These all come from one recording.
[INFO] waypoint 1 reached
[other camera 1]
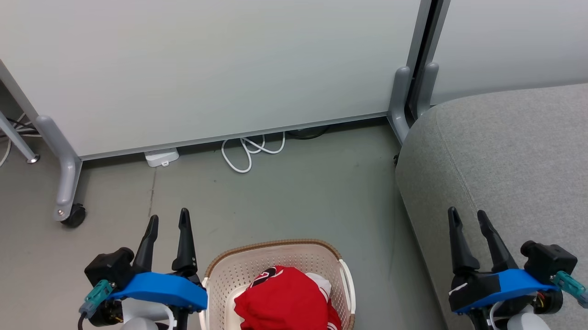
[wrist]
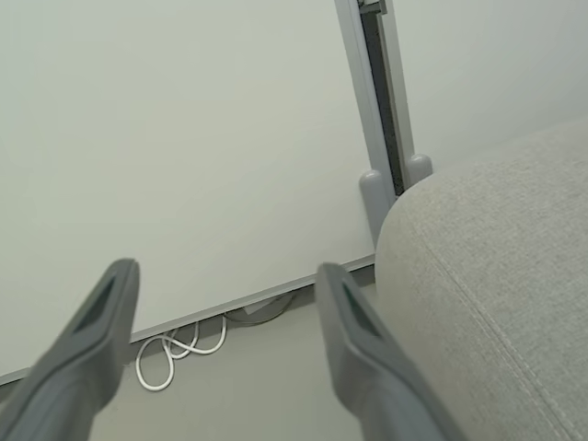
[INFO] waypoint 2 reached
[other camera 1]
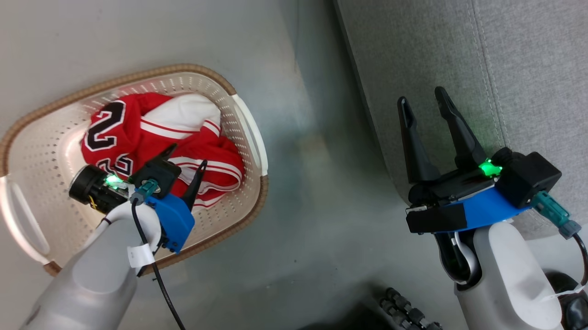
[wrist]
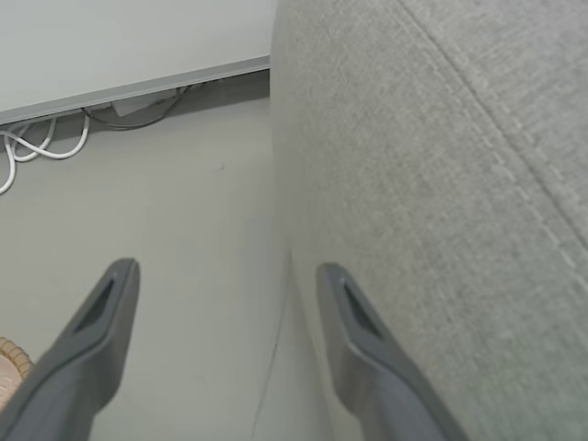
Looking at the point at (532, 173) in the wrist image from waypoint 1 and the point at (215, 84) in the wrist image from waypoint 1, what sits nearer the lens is the point at (532, 173) in the wrist image from waypoint 1.
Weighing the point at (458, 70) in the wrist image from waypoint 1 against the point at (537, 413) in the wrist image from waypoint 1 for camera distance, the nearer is the point at (537, 413) in the wrist image from waypoint 1.
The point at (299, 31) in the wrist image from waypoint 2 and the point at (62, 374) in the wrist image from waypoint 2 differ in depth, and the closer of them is the point at (62, 374) in the wrist image from waypoint 2.
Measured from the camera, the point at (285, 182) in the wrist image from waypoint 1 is 756 mm away.
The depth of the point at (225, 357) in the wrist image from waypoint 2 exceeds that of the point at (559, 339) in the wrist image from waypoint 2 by 341 mm.
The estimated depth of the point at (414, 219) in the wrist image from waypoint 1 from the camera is 440 mm.
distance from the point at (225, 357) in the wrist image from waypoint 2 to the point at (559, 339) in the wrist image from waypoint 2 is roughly 381 mm
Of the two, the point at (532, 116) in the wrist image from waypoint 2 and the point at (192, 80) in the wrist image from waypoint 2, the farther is the point at (192, 80) in the wrist image from waypoint 2.
